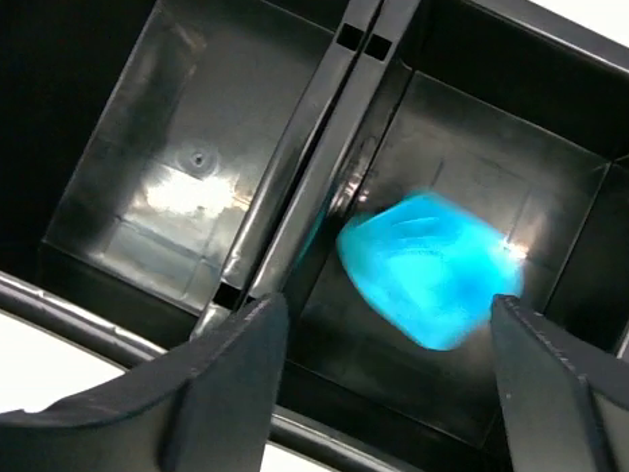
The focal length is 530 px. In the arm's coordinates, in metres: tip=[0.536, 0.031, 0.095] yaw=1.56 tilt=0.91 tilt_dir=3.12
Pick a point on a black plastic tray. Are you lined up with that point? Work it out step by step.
Black plastic tray: at (586, 149)
Going straight down, the gripper lands at: (386, 293)
Error right in the image ≈ 0.089 m
Error up in the image ≈ 0.061 m
Image right, in the arm's axes = (cos(yaw), sin(yaw)) = (cos(1.56), sin(1.56)) = (0.011, 1.000)
Image up, in the arm's axes = (-sin(yaw), cos(yaw)) = (-1.000, 0.011)
Move = error right · image right + error up · image up = 0.089 · (0.011, 1.000) + 0.061 · (-1.000, 0.011) = (-0.060, 0.090) m
New position = tip + move = (0.536, 0.031) + (-0.060, 0.090) = (0.476, 0.121) m
Distance to move = √((-0.060)² + 0.090²) = 0.108 m
Lined up (within 0.02 m)? 0.108 ≥ 0.02, so no
